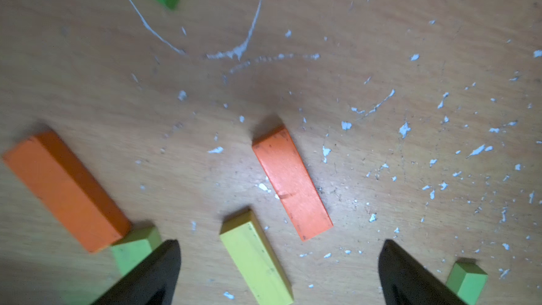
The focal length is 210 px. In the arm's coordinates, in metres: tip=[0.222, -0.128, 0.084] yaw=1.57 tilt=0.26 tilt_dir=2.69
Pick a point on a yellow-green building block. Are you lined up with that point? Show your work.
Yellow-green building block: pixel (244, 238)
Going straight down, the gripper lands at: (263, 175)
Error right in the image ≈ -0.018 m
Error up in the image ≈ -0.044 m
Image right, in the arm's axes = (cos(yaw), sin(yaw)) = (cos(1.57), sin(1.57)) = (0.001, 1.000)
Image up, in the arm's axes = (-sin(yaw), cos(yaw)) = (-1.000, 0.001)
Move = error right × image right + error up × image up = -0.018 × (0.001, 1.000) + (-0.044) × (-1.000, 0.001) = (0.044, -0.018) m
Target = tip + move = (0.222, -0.128) + (0.044, -0.018) = (0.266, -0.146) m
Distance to move = √(0.044² + (-0.018)²) = 0.048 m
Lined up (within 0.02 m)? 0.048 ≥ 0.02, so no
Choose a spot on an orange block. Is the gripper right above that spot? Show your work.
Orange block: pixel (43, 162)
Going straight down, the gripper lands at: (263, 175)
Error right in the image ≈ -0.151 m
Error up in the image ≈ 0.022 m
Image right, in the arm's axes = (cos(yaw), sin(yaw)) = (cos(1.57), sin(1.57)) = (0.001, 1.000)
Image up, in the arm's axes = (-sin(yaw), cos(yaw)) = (-1.000, 0.001)
Move = error right × image right + error up × image up = -0.151 × (0.001, 1.000) + 0.022 × (-1.000, 0.001) = (-0.022, -0.151) m
Target = tip + move = (0.222, -0.128) + (-0.022, -0.151) = (0.200, -0.279) m
Distance to move = √((-0.022)² + (-0.151)²) = 0.153 m
Lined up (within 0.02 m)? 0.153 ≥ 0.02, so no
